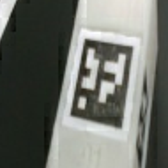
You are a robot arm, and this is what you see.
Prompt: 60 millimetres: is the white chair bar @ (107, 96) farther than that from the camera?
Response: Yes.

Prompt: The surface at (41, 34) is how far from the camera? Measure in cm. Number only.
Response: 15.6

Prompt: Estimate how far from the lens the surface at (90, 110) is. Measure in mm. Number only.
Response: 100

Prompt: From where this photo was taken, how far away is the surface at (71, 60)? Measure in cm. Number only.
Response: 10.8

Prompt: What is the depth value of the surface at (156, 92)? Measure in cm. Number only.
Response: 12.7

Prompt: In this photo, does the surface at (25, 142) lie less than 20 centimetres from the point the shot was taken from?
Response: Yes.

